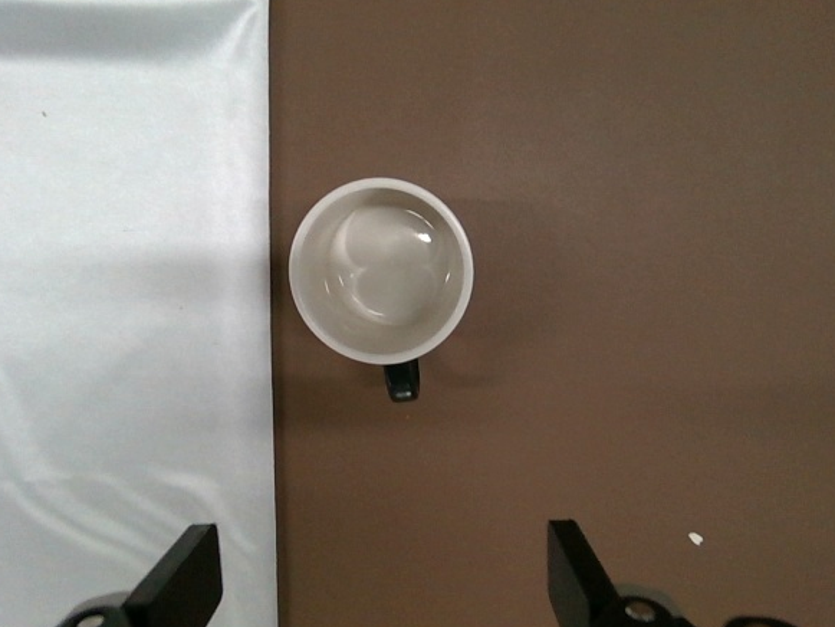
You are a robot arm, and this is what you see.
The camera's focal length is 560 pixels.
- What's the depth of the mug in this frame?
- 36.9 centimetres.
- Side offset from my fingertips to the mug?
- Left by 1.3 centimetres.
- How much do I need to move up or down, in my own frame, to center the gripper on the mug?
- Up by 7.2 centimetres.
